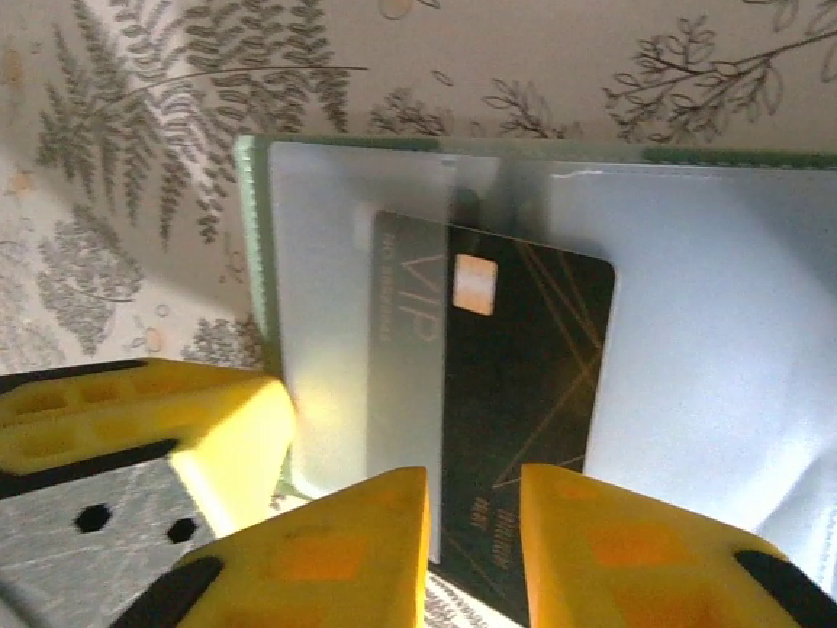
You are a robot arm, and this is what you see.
The black VIP card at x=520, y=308 is the goal; which way does the fern-printed table cover at x=153, y=47 move relative to the camera: farther or closer?
closer
Which way in the image, up or down, should the robot move the black VIP card to put it at the fern-printed table cover at x=153, y=47?
up
Which way must the fern-printed table cover at x=153, y=47 move, left or right in the image, to line up with the gripper?
right
Horizontally, relative to the black VIP card, is the fern-printed table cover at x=153, y=47 left or right in the picture?
left
